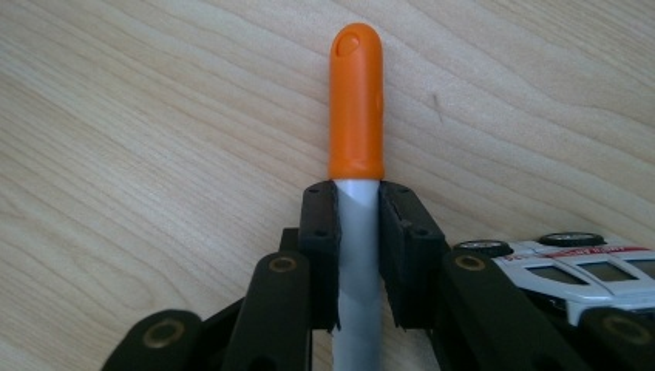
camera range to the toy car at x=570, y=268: 7 centimeters
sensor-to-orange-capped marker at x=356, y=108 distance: 8 centimeters
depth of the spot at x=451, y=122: 11 centimeters
